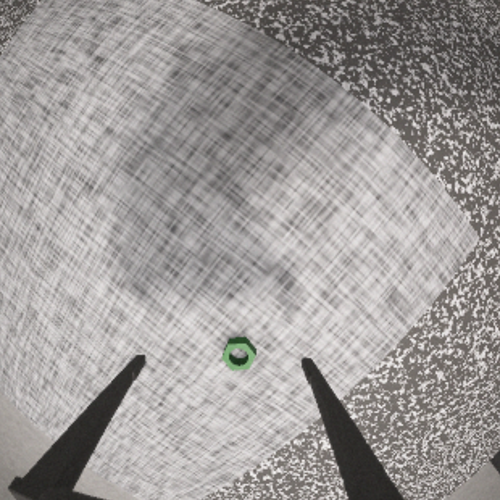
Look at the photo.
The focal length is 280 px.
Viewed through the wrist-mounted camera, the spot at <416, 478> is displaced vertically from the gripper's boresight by 18.9cm down.
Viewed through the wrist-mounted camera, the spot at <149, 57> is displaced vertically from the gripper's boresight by 18.5cm up.
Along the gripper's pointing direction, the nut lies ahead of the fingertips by 3.9cm.
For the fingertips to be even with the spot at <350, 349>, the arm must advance 3.9cm.
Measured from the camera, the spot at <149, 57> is 14.1cm away.
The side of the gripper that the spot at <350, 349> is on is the right.
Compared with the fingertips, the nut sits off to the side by 0.4cm right.
